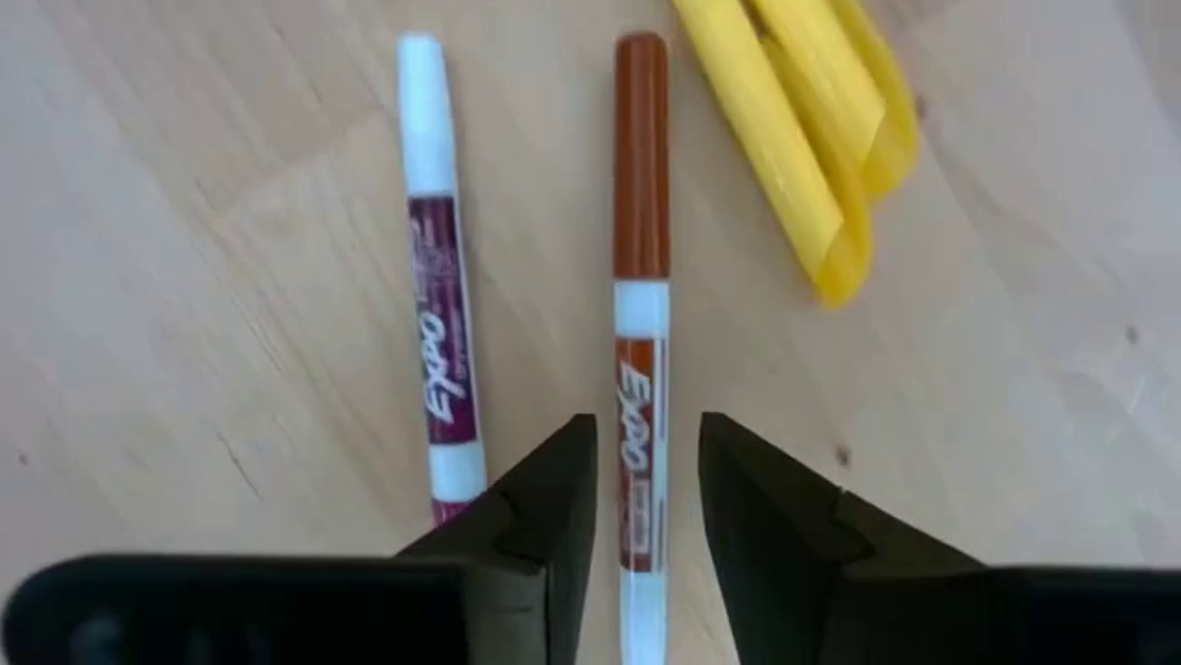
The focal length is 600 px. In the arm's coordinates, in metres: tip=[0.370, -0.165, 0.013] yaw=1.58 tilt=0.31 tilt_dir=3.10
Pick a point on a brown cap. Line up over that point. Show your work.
Brown cap: at (641, 56)
Where the gripper would land: (646, 434)
Error right in the image ≈ -0.001 m
Error up in the image ≈ 0.072 m
Image right, in the arm's axes = (cos(yaw), sin(yaw)) = (cos(1.58), sin(1.58)) = (-0.009, 1.000)
Image up, in the arm's axes = (-sin(yaw), cos(yaw)) = (-1.000, -0.009)
Move = error right · image right + error up · image up = -0.001 · (-0.009, 1.000) + 0.072 · (-1.000, -0.009) = (-0.072, -0.002) m
New position = tip + move = (0.370, -0.165) + (-0.072, -0.002) = (0.298, -0.167) m
Distance to move = √((-0.072)² + (-0.002)²) = 0.072 m
Lined up before the move (within 0.02 m)? 0.072 ≥ 0.02, so no
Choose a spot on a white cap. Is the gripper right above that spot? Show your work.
White cap: at (425, 98)
Where the gripper would land: (646, 434)
Error right in the image ≈ -0.042 m
Error up in the image ≈ 0.065 m
Image right, in the arm's axes = (cos(yaw), sin(yaw)) = (cos(1.58), sin(1.58)) = (-0.009, 1.000)
Image up, in the arm's axes = (-sin(yaw), cos(yaw)) = (-1.000, -0.009)
Move = error right · image right + error up · image up = -0.042 · (-0.009, 1.000) + 0.065 · (-1.000, -0.009) = (-0.065, -0.043) m
New position = tip + move = (0.370, -0.165) + (-0.065, -0.043) = (0.305, -0.208) m
Distance to move = √((-0.065)² + (-0.043)²) = 0.078 m
Lined up (within 0.02 m)? 0.078 ≥ 0.02, so no
